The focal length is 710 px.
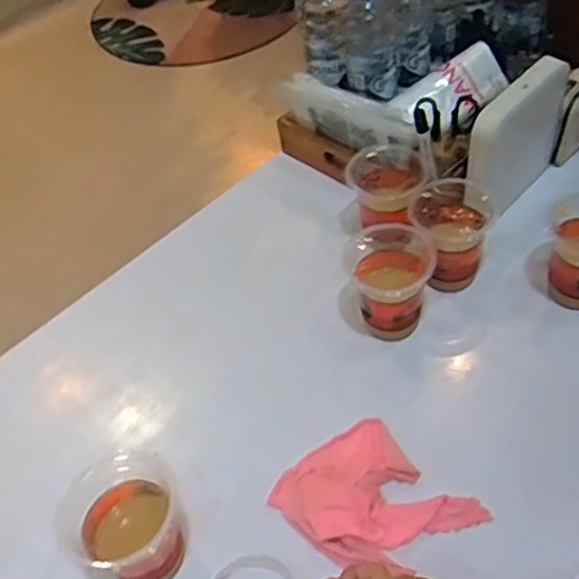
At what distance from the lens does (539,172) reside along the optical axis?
87.9 centimetres

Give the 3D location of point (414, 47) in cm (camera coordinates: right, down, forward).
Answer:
(15.5, -30.0, 86.6)

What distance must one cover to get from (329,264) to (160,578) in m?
0.38

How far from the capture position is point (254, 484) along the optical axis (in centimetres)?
66.2

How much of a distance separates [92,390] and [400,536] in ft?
1.17

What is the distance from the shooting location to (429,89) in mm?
845

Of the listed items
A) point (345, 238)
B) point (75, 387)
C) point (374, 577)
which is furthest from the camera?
point (345, 238)

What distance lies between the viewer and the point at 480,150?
809 millimetres

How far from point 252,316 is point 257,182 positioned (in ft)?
0.77

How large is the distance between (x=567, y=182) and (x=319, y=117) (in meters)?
0.33

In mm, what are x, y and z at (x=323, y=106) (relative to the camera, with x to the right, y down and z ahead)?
(41, -224, 865)

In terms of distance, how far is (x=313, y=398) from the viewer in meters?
0.73

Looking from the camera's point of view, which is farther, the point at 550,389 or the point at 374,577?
the point at 550,389

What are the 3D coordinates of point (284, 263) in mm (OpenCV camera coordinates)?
(-6, -31, 830)

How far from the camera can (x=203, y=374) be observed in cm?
74.8

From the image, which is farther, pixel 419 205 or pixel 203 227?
pixel 203 227

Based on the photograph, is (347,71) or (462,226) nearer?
(462,226)

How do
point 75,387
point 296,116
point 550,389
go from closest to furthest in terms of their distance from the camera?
1. point 550,389
2. point 75,387
3. point 296,116

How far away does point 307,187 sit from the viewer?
36.71 inches

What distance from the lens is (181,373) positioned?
752mm

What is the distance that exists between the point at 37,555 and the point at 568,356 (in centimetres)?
54.3

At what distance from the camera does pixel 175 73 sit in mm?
2661

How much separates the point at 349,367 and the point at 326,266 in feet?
0.43
